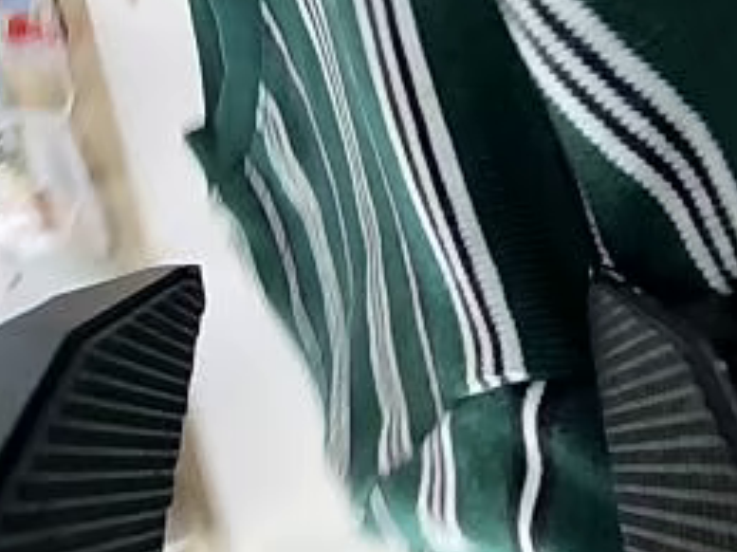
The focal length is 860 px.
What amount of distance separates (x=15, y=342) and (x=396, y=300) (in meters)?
0.07

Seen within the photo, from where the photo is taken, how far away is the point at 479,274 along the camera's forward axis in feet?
0.37

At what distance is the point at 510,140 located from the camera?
10.4 centimetres

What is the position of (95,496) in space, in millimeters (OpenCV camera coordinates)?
(-23, 18, 74)

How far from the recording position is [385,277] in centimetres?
14.1

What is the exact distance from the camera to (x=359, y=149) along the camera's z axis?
13.6 cm

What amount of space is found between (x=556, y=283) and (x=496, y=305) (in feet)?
0.03

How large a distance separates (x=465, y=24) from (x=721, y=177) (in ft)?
0.13

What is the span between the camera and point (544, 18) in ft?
0.28

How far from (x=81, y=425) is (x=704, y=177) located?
0.06 meters

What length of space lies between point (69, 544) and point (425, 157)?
66 millimetres

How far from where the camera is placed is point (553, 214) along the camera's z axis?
0.10 meters

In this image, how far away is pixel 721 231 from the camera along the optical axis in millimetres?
77

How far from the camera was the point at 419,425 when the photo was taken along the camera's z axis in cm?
14.5

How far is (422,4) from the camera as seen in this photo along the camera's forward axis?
109 mm

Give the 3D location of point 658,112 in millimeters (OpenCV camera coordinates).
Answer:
(27, -15, 79)

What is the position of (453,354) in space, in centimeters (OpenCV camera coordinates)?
(1.3, 1.1, 12.6)
